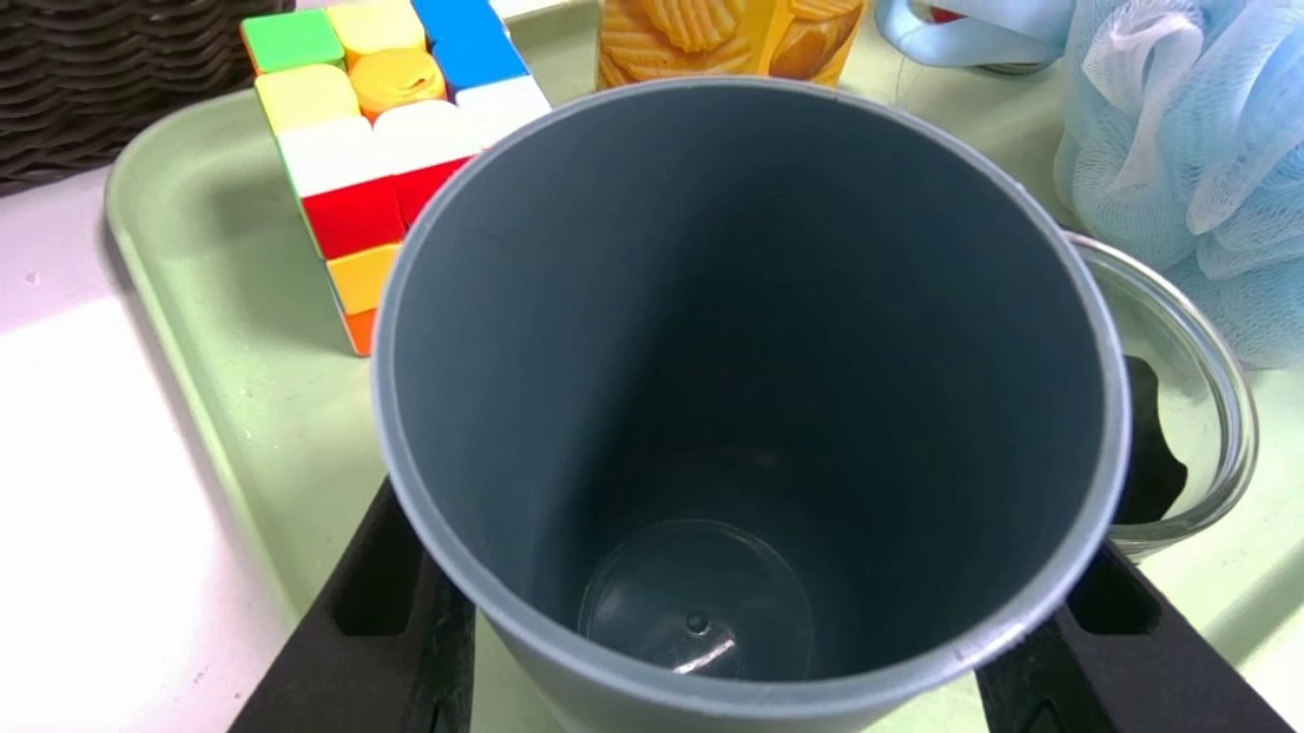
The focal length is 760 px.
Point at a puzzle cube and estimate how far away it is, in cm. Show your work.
Location: (394, 84)
Edge pixels: (294, 192), (544, 98)
Size in the image = sqrt((544 - 294)^2 + (192 - 98)^2) = 267 px
Actual size: about 5.6 cm
Depth = focal length * actual size / size in the image = 760 * 5.6 / 267 = 15.9 cm
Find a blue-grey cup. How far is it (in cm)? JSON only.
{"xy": [751, 378], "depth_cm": 12.5}
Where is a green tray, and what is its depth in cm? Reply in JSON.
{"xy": [226, 269], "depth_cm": 20.2}
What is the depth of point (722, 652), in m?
0.145
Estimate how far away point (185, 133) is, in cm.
21.4
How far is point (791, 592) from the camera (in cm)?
14.8
